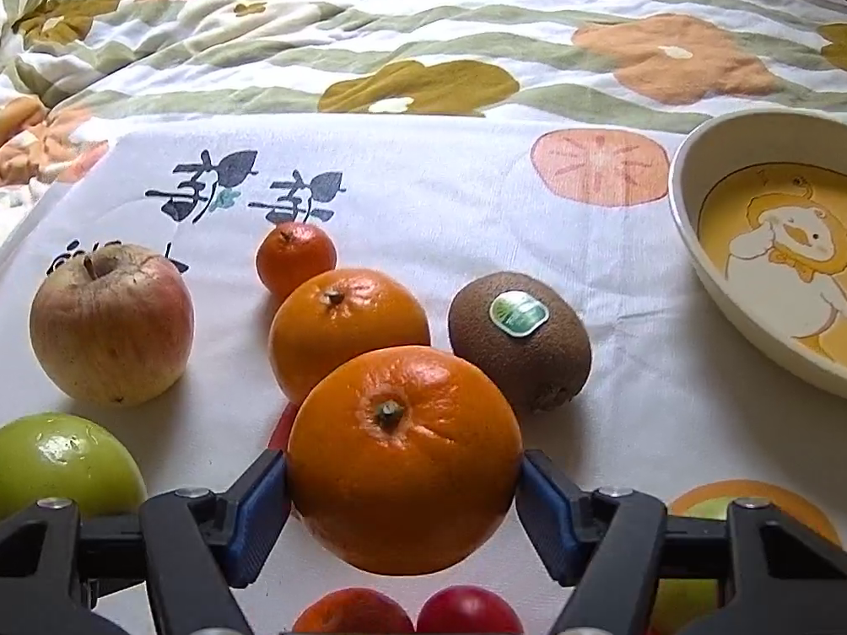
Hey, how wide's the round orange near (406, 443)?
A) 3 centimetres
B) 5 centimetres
B
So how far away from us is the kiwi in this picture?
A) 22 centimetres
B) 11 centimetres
A
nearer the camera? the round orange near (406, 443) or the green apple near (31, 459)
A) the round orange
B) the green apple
A
